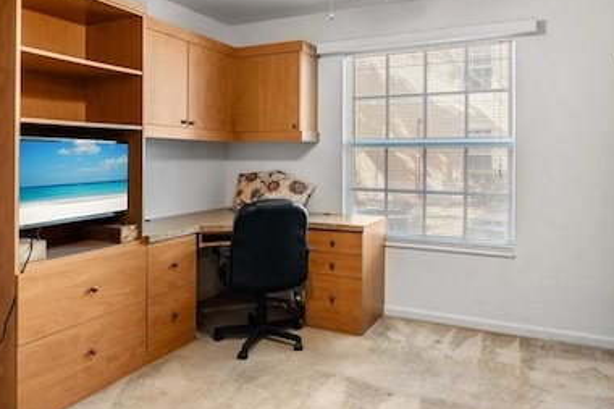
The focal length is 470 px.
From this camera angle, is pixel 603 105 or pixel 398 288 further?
pixel 398 288

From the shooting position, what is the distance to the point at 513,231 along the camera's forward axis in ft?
11.3

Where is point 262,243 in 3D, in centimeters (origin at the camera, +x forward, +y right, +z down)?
(303, -28, 23)

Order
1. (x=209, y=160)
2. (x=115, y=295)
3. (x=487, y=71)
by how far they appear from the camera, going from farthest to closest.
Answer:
(x=209, y=160) → (x=487, y=71) → (x=115, y=295)

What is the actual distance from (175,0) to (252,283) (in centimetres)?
236

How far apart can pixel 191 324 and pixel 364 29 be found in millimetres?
2625

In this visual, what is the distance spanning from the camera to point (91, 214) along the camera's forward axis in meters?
2.68

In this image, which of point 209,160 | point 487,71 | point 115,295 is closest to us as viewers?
point 115,295

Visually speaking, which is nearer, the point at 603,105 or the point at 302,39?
the point at 603,105

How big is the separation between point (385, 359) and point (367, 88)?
2.09m

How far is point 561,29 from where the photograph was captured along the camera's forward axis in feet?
10.2

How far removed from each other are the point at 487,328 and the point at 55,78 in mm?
3398

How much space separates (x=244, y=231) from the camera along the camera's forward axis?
2.98 metres

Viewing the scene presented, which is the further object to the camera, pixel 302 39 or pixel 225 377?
pixel 302 39

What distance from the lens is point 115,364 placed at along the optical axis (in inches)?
108

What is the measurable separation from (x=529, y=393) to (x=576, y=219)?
4.18ft

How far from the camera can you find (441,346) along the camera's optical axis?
3.26m

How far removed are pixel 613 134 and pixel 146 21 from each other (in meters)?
3.15

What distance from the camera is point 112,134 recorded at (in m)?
2.99

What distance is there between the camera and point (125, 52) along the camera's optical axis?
284 cm

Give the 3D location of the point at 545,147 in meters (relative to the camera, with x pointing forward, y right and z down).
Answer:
(3.28, 1.69, -0.41)

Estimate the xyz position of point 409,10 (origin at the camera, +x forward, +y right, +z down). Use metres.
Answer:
(3.56, 0.82, -1.55)

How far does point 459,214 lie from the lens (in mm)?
3611
